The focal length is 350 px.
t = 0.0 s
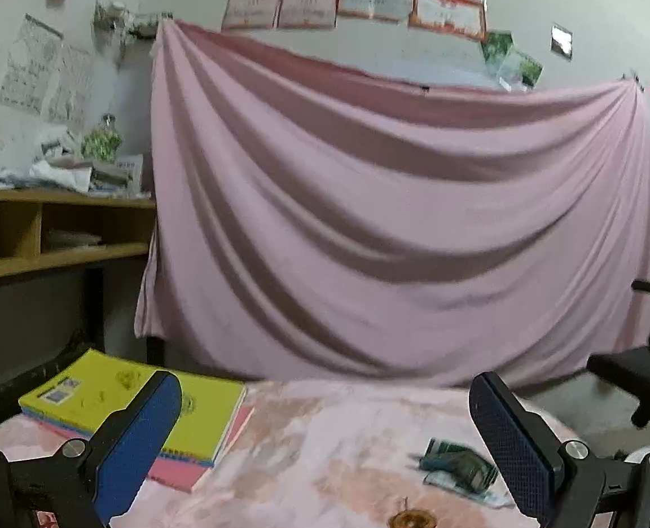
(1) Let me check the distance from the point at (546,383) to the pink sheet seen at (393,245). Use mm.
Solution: Around 780 millimeters
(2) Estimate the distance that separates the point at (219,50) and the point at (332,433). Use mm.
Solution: Around 1110 millimeters
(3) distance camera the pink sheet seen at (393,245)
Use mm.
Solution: Around 952 millimeters
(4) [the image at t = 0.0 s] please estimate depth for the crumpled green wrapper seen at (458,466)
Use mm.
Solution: Around 225 millimeters
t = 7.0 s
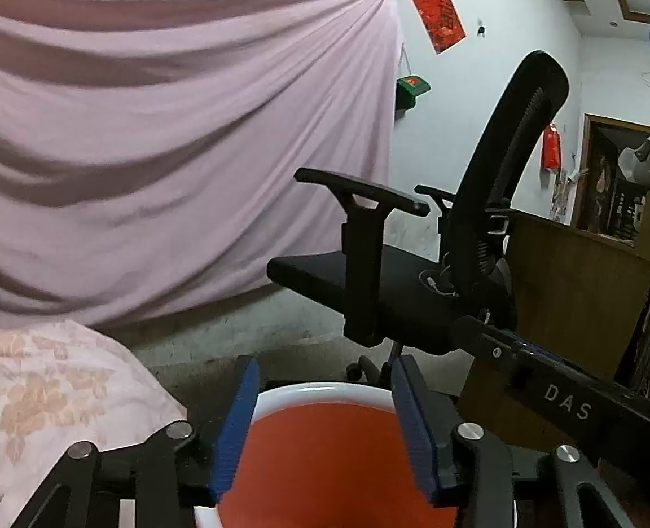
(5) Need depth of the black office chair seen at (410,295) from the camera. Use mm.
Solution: Around 655 millimeters
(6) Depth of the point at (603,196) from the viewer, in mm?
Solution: Around 2978 millimeters
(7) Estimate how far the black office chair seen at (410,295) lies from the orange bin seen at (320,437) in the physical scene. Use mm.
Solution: Around 371 millimeters
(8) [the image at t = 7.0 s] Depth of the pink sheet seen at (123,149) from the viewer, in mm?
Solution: Around 753 millimeters
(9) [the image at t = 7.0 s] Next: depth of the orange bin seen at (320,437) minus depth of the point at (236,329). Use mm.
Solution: Around -850 millimeters
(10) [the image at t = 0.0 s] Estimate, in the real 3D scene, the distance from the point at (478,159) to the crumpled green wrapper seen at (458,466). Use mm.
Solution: Around 943 millimeters
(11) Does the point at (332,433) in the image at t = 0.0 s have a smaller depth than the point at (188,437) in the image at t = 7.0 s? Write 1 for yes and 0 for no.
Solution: 0
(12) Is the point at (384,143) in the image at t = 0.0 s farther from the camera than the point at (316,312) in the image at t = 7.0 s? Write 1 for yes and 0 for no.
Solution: 0
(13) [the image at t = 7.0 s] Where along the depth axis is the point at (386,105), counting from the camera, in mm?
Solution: Around 1188 millimeters
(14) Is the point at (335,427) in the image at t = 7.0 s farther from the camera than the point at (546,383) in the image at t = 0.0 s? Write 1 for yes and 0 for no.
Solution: 0
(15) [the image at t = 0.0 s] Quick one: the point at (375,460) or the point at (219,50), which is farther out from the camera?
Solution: The point at (219,50)
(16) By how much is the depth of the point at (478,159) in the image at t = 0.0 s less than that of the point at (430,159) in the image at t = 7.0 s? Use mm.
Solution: 546 millimeters
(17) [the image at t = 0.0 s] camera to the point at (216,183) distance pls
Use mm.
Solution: Around 929 millimeters
